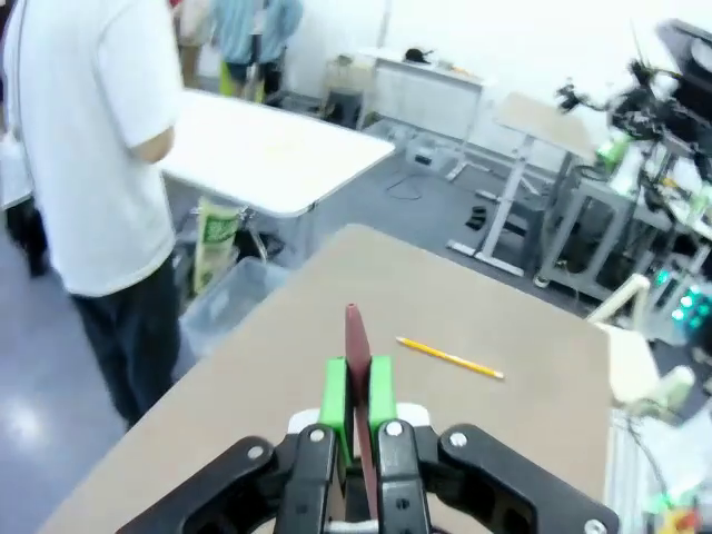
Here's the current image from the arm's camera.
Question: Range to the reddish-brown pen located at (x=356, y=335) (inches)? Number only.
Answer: 5.5

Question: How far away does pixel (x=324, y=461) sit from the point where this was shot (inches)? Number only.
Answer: 3.7

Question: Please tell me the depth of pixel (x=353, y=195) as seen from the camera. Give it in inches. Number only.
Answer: 114.2

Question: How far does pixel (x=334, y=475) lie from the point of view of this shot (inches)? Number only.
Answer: 3.7

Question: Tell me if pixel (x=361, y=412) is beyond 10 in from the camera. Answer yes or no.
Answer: no

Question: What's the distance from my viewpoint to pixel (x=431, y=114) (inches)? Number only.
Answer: 157.9

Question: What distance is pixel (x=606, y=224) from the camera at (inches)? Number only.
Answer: 92.3

